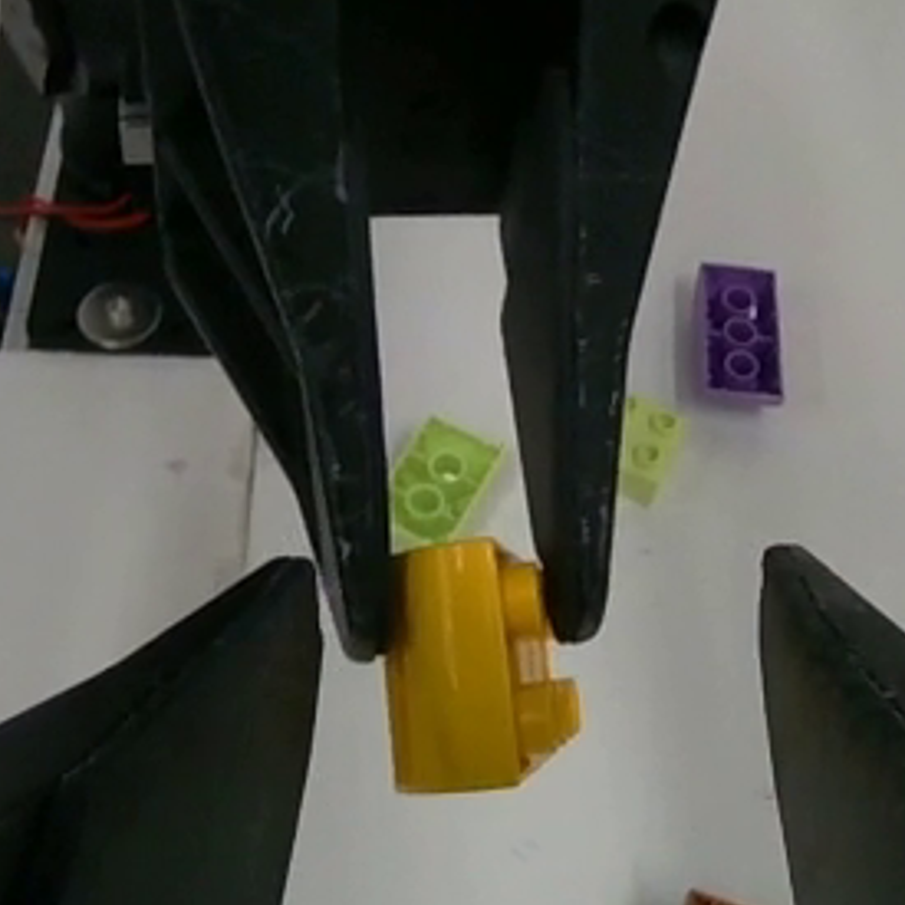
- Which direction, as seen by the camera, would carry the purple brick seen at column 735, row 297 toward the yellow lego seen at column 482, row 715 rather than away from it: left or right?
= left
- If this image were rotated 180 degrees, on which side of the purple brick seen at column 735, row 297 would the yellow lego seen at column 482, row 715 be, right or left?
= right
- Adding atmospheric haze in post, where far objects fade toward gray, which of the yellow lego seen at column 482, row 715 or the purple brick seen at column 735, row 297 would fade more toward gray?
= the purple brick
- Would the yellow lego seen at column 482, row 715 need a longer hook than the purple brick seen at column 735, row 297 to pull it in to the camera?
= no
